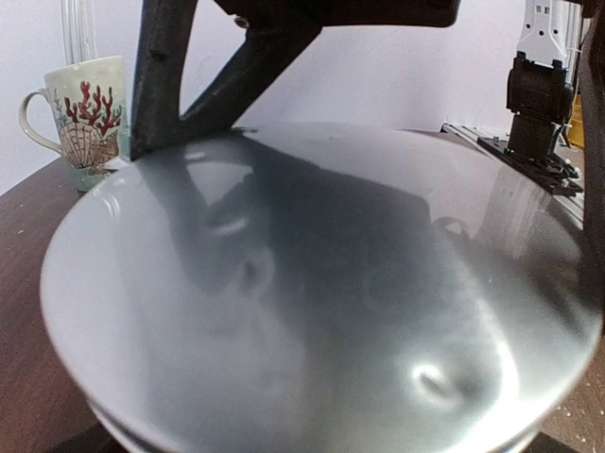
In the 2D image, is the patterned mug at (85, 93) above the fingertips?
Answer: Yes
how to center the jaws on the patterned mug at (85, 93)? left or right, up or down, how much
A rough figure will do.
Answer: Left by 223mm / up by 116mm
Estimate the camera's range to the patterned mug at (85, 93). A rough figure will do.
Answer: Roughly 236mm
